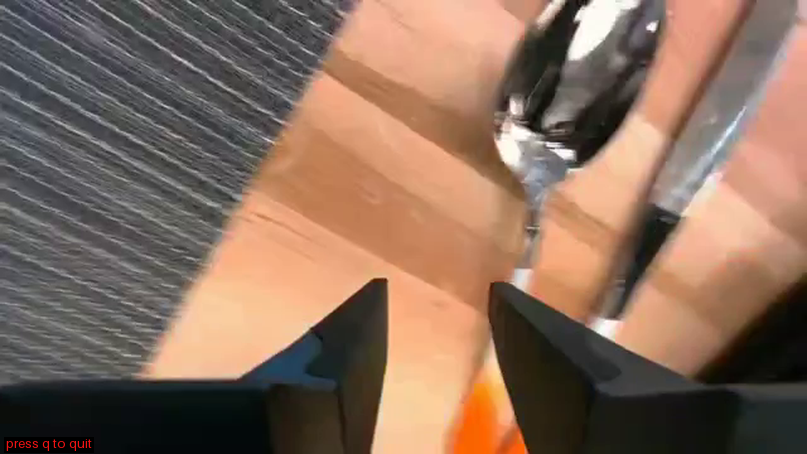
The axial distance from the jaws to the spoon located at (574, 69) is one inch.
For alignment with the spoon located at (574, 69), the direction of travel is right.
